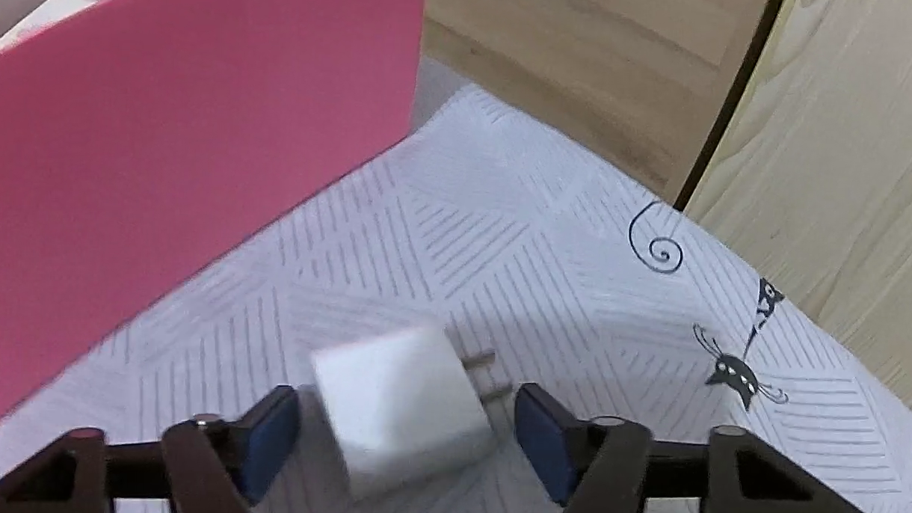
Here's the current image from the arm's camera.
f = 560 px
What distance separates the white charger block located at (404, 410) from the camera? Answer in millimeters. Approximately 148 millimeters.
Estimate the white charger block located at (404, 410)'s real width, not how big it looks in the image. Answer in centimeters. Approximately 4.0 centimeters.
